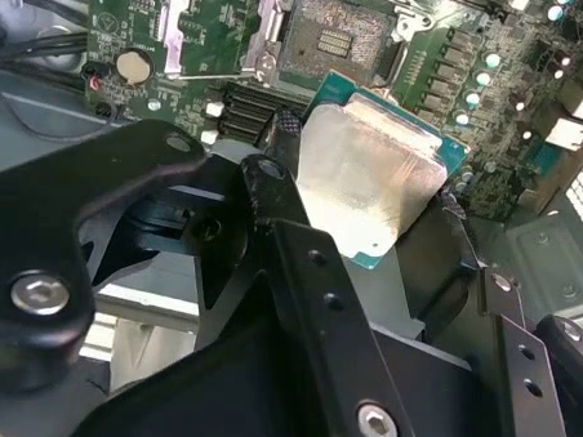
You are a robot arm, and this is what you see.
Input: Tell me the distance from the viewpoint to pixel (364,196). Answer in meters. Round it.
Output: 0.15 meters
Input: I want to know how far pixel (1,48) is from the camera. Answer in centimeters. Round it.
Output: 33 centimeters
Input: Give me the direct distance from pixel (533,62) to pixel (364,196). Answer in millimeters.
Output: 215 millimeters
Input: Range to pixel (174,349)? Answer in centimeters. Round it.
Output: 41 centimeters
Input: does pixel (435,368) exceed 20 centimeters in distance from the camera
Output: no
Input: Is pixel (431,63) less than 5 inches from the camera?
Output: no
